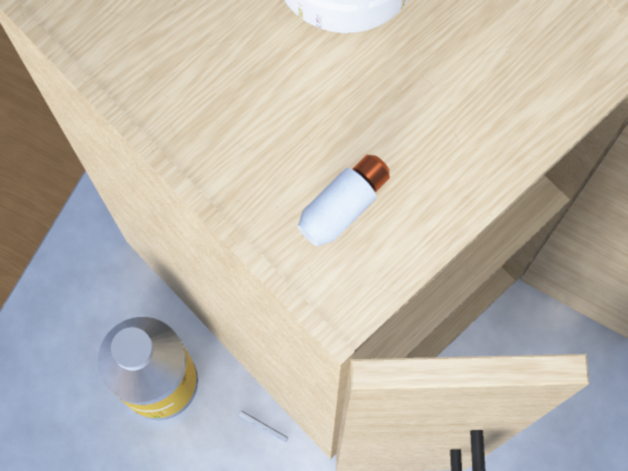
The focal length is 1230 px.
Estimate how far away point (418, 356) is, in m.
1.062
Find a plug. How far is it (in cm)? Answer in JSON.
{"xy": [343, 200], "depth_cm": 57.1}
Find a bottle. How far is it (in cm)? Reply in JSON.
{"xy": [148, 368], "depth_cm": 92.2}
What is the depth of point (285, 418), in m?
1.057
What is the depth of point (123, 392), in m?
0.940
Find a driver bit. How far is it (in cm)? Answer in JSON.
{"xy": [263, 426], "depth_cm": 105.1}
